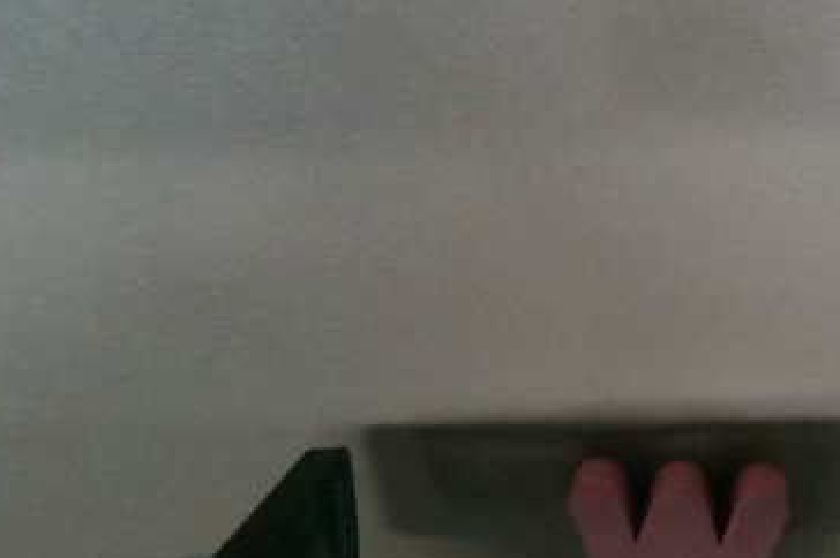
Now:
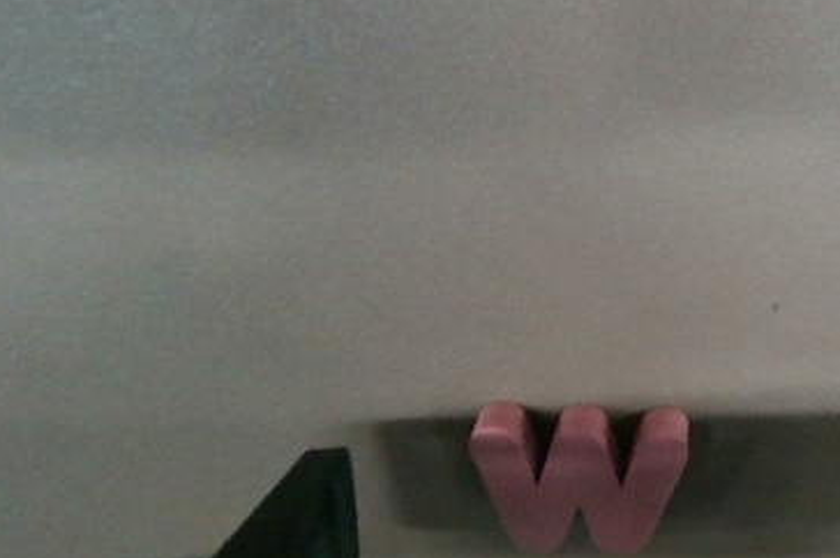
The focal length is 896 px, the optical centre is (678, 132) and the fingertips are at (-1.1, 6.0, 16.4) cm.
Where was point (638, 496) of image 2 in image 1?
[661, 513]
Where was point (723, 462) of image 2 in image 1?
[731, 469]
